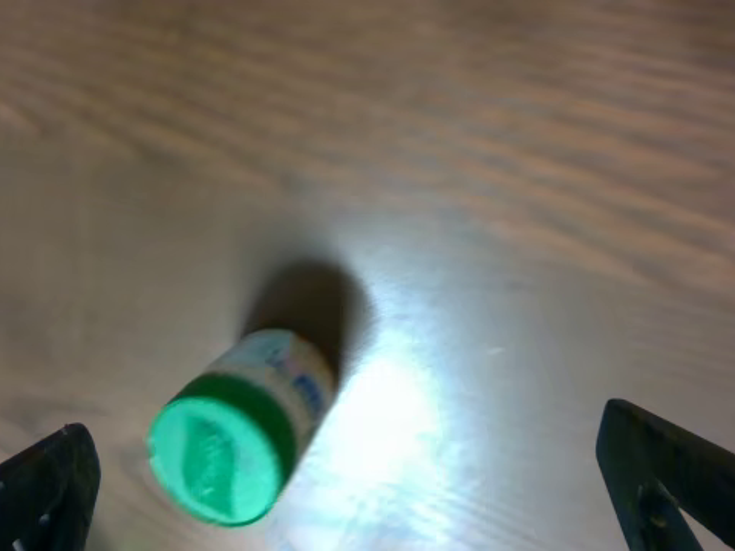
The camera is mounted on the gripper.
Q1. How far forward must the end effector still travel before its fingertips draw level with the green-lidded jar at (x=231, y=433)?
A1. About 9.0 cm.

Q2. Is the tool tip left of the green-lidded jar at (x=231, y=433)? Return a boolean.
A2. False

